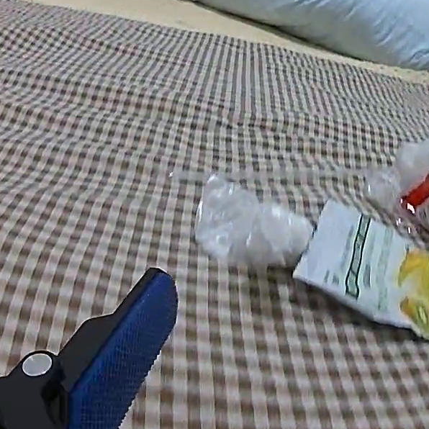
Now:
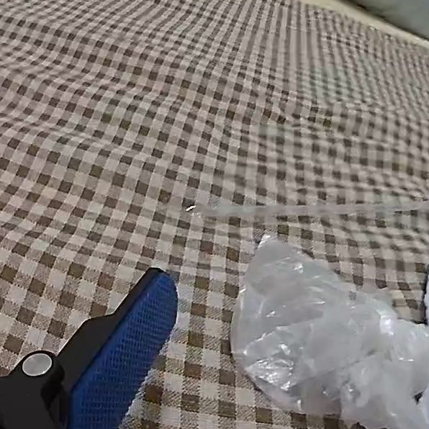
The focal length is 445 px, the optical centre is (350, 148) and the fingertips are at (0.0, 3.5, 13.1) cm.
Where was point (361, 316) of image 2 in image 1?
[264, 212]
